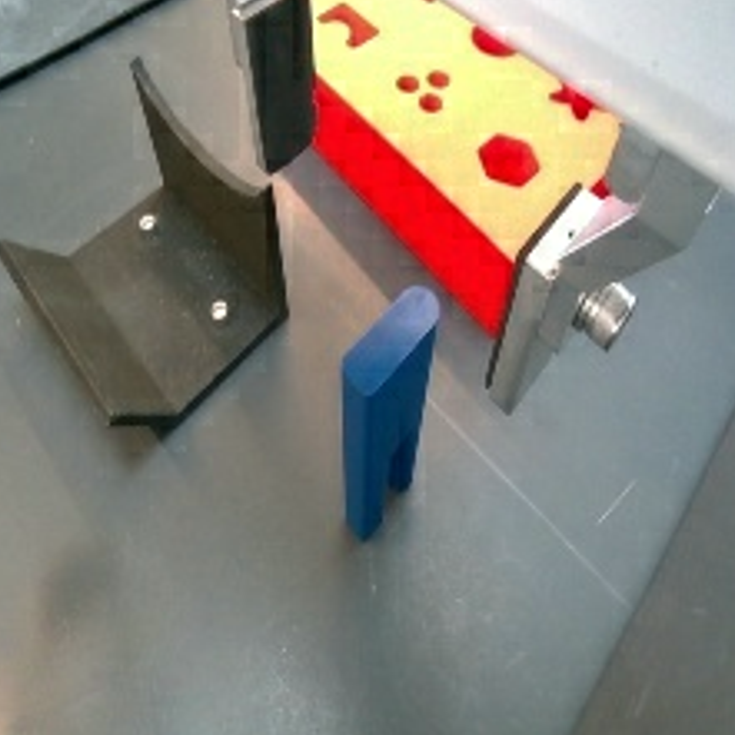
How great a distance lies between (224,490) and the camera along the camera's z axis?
26.0 cm

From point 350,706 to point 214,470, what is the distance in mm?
108

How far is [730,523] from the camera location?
0.759 feet

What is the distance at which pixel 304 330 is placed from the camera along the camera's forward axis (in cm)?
30.3

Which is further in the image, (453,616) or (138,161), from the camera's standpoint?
(138,161)

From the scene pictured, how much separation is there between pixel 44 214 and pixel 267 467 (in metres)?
0.21

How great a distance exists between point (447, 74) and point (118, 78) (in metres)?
0.27

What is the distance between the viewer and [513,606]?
239 millimetres

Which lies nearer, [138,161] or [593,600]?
[593,600]

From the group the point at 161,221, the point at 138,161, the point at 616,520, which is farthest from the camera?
the point at 138,161

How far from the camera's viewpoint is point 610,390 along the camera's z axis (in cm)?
28.8

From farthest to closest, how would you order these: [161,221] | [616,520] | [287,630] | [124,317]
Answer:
[161,221], [124,317], [616,520], [287,630]

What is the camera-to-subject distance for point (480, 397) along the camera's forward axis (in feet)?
0.94

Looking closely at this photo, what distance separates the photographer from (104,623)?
23.2 cm

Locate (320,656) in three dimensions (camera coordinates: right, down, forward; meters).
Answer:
(-0.020, 0.095, 0.228)

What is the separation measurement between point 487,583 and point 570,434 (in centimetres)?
7.9

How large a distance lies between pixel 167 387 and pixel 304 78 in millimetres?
175

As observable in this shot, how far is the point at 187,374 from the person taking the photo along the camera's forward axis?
0.28 m

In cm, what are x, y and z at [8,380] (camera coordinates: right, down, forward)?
(-20.0, 0.6, 28.5)

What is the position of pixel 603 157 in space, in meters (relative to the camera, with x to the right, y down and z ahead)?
(0.135, -0.090, 0.294)

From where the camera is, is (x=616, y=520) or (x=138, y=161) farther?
(x=138, y=161)

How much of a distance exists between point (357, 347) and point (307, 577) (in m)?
0.11

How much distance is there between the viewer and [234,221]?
0.930 feet
